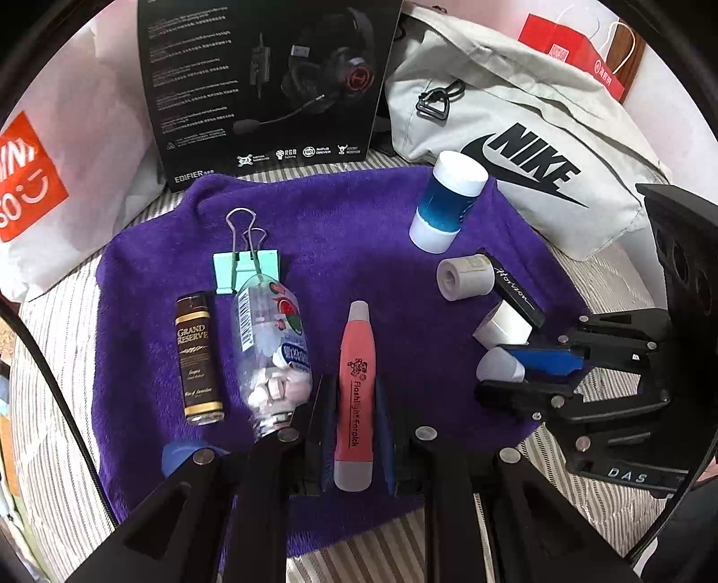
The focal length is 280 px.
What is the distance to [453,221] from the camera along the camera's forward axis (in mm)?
173

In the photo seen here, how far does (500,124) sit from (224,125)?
24.7cm

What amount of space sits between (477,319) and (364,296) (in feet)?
0.267

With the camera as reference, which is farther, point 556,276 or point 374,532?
point 556,276

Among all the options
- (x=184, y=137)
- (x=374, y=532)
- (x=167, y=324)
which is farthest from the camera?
(x=184, y=137)

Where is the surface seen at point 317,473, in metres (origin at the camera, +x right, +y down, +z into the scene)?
(-0.011, 0.045, 0.067)

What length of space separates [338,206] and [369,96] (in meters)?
0.120

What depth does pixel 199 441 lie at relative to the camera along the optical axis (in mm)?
117

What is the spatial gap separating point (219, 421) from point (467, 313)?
6.69 inches

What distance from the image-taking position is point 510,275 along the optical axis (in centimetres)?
19.2

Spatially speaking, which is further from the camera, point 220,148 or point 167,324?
point 220,148

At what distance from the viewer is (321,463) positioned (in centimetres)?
7.1

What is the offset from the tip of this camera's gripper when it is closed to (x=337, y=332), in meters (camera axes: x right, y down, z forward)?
(-0.010, -0.022, 0.029)

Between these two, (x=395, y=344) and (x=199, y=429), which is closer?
(x=199, y=429)

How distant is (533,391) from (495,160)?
21.4 centimetres

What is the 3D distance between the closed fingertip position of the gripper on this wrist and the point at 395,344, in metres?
0.042

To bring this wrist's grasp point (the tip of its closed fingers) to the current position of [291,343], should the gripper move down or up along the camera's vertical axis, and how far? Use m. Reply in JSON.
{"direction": "up", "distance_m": 0.020}

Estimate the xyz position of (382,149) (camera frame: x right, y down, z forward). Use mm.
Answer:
(32, -189, 281)

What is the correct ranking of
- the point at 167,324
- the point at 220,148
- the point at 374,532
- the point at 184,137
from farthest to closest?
1. the point at 220,148
2. the point at 184,137
3. the point at 167,324
4. the point at 374,532

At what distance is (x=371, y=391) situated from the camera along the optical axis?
4.31 inches

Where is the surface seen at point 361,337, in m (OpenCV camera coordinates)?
(0.003, 0.012, 0.124)

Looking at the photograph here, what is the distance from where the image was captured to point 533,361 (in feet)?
0.430

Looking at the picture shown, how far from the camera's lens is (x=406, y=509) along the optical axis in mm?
111

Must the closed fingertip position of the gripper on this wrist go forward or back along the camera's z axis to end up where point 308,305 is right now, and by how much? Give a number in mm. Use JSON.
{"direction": "forward", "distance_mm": 35}

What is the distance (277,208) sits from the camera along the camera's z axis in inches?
7.09

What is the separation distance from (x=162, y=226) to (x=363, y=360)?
0.155 m

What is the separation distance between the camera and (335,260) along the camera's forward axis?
0.185 meters
